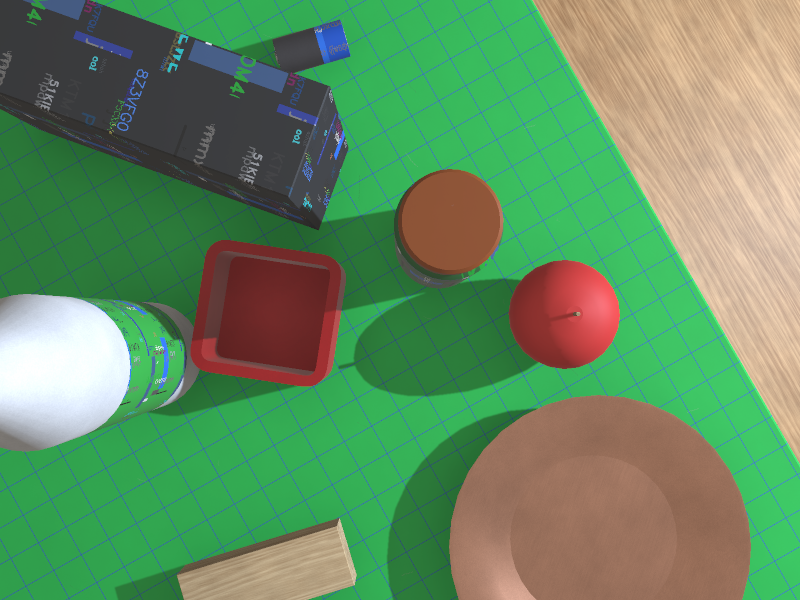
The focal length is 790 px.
(1) What is the true length of the battery located at (311, 47), not its size in pixels?
(a) 5.0 centimeters
(b) 2.9 centimeters
Solution: a
(2) Give the 3D distance separating the tray located at (268, 313) and the block located at (275, 568).
(a) 32.9 centimeters
(b) 17.6 centimeters
(c) 9.4 centimeters
Solution: b
(3) Width of the tray located at (268, 313) greater than 5 centimeters?
(a) No
(b) Yes
Solution: b
(4) In the real world, how wide is the battery located at (311, 47)?
(a) 4.4 centimeters
(b) 1.5 centimeters
(c) 2.6 centimeters
(d) 7.5 centimeters
Solution: c
(5) Which lies at the greater depth: the jar located at (447, 228) or the battery located at (311, 47)?
(a) the battery
(b) the jar
Solution: a
(6) Say the depth of the block located at (275, 568).
(a) 53.9 centimeters
(b) 81.8 centimeters
Solution: a
